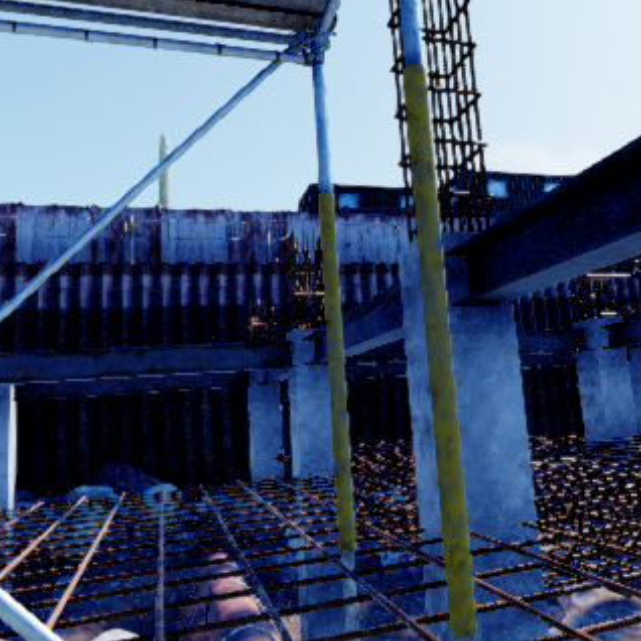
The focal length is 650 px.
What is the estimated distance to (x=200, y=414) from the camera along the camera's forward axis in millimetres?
18267

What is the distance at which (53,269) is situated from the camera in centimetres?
355

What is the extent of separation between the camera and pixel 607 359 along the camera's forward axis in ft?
33.5

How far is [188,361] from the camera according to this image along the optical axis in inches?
358

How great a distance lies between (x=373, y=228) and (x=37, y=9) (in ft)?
63.8

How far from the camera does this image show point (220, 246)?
21.5 m

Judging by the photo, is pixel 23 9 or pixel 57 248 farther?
pixel 57 248

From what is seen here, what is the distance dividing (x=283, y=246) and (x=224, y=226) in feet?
6.53

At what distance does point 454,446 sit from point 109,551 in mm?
3593

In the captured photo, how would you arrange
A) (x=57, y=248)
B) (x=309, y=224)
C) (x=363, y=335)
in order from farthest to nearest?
1. (x=309, y=224)
2. (x=57, y=248)
3. (x=363, y=335)

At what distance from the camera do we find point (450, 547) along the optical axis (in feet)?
7.12

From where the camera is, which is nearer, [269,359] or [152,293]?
[269,359]

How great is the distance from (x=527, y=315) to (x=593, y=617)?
42.3 feet

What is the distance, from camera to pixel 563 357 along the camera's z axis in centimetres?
1595

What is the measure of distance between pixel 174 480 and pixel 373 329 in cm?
1291

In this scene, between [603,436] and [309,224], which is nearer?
[603,436]

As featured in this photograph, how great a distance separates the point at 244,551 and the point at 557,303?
43.1 feet

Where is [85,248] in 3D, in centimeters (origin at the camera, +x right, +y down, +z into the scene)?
(-693, -222, 2060)

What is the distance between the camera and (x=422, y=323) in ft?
14.7

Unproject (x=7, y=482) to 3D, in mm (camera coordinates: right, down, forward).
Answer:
(-5570, 2912, 12774)

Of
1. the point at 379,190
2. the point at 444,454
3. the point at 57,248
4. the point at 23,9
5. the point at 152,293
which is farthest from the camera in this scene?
the point at 379,190

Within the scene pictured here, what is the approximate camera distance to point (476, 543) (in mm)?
4101

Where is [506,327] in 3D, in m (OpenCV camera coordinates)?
(1.32, 0.05, 4.36)
